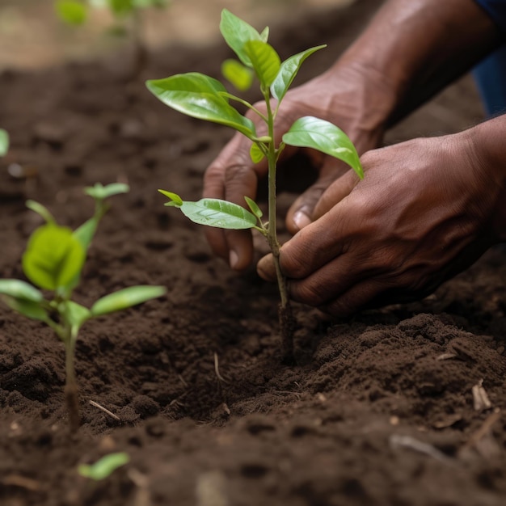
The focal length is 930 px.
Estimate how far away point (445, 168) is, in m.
0.604
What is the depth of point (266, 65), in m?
0.535
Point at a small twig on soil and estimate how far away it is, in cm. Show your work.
Location: (105, 411)
Edge pixels: (90, 401), (120, 420)
Apparent size = sqrt((120 - 90)^2 + (420 - 401)^2) = 36 px
Physical size: about 2.3 cm
Depth = focal length * physical size / apparent size = 930 * 2.3 / 36 = 59.4 cm
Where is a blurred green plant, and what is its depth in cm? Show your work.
Location: (103, 466)
Edge pixels: (81, 475), (129, 456)
Apparent size = sqrt((129 - 81)^2 + (475 - 456)^2) = 52 px
Physical size: about 2.6 cm
Depth = focal length * physical size / apparent size = 930 * 2.6 / 52 = 46.5 cm
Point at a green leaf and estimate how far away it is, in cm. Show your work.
Location: (200, 99)
Edge pixels: (147, 81), (254, 125)
Apparent size = sqrt((254 - 147)^2 + (125 - 81)^2) = 116 px
Physical size: about 6.8 cm
Depth = focal length * physical size / apparent size = 930 * 6.8 / 116 = 54.5 cm
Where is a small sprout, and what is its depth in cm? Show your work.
Location: (263, 147)
Edge pixels: (229, 11), (289, 358)
Apparent size = sqrt((289 - 229)^2 + (358 - 11)^2) = 352 px
Physical size: about 20.7 cm
Depth = focal length * physical size / apparent size = 930 * 20.7 / 352 = 54.7 cm
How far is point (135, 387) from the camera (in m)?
0.646
